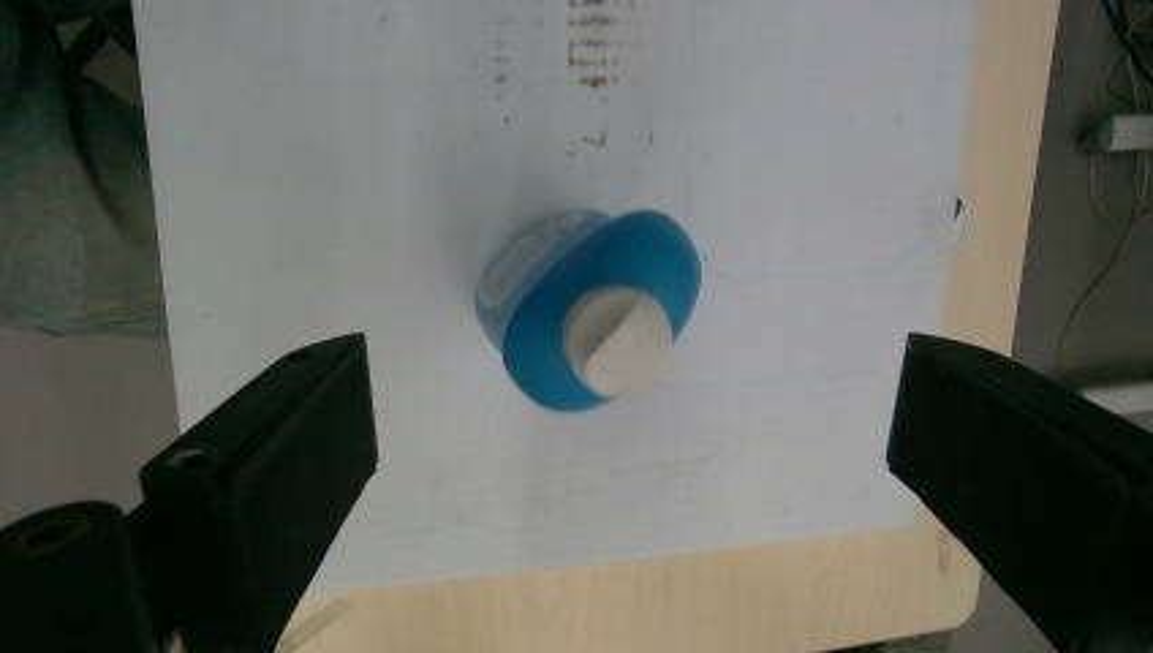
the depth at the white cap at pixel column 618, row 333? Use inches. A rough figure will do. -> Roughly 7 inches from the viewpoint.
